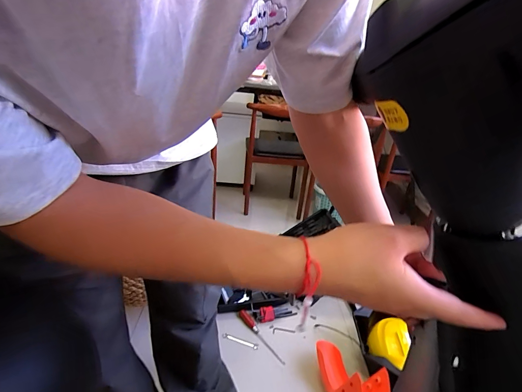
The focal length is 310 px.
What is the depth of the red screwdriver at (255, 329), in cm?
112.9
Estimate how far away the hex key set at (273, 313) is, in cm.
121.4
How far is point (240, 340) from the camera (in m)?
1.110
